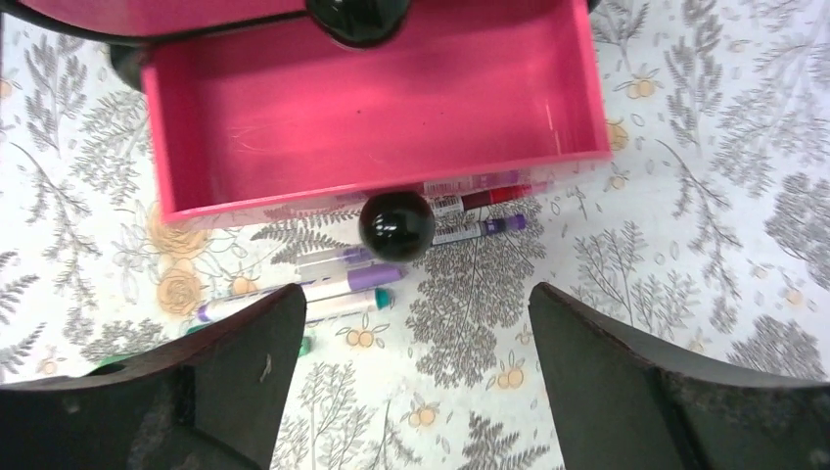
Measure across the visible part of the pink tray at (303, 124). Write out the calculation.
Actual size ~ 17.0 cm
Opposite edges: (153, 137), (597, 73)
Size in the image = sqrt((597 - 153)**2 + (137 - 73)**2) = 449 px
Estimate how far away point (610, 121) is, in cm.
27.0
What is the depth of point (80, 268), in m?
0.259
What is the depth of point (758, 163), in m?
0.272
